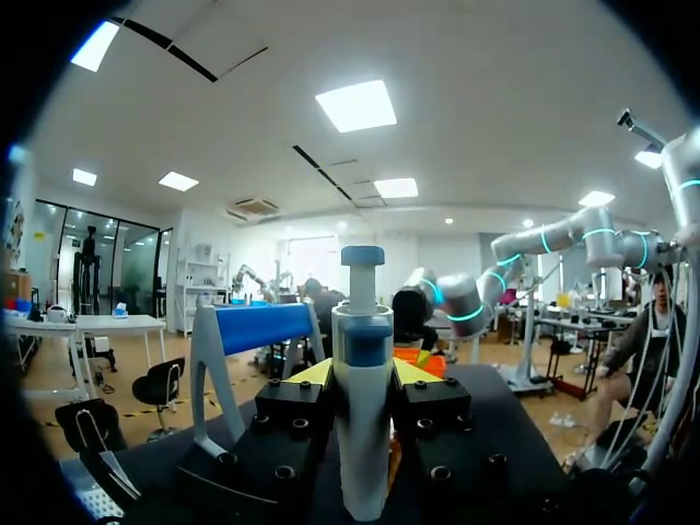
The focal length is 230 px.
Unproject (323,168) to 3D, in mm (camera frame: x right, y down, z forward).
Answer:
(-504, -1396, 2843)

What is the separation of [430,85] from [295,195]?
286.6 centimetres

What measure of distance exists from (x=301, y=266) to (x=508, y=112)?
5.767 m

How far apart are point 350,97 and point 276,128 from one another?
0.877 m

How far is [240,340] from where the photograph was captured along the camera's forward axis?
0.977 ft

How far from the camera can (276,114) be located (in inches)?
66.77

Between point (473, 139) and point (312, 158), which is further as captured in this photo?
point (312, 158)

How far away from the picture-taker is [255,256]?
219.62 inches

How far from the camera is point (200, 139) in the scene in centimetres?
180.6

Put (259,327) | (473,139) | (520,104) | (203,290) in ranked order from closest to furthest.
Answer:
(259,327)
(520,104)
(473,139)
(203,290)

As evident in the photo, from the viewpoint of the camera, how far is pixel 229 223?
4775 millimetres

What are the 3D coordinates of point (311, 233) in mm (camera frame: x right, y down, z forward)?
(-1285, -1039, 5836)

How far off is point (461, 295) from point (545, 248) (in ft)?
1.307

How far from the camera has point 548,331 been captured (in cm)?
421.2

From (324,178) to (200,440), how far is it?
3348mm

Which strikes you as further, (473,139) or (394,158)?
(394,158)

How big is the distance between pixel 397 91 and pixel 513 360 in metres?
3.816

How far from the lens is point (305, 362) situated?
9.057 feet

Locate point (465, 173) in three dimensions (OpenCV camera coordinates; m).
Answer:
(1.436, -1.385, 2.758)

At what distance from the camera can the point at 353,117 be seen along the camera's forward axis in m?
1.769

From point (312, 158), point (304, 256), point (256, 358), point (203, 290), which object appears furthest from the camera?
point (304, 256)

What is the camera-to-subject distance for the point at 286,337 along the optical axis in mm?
407

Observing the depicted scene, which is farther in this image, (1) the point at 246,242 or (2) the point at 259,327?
(1) the point at 246,242
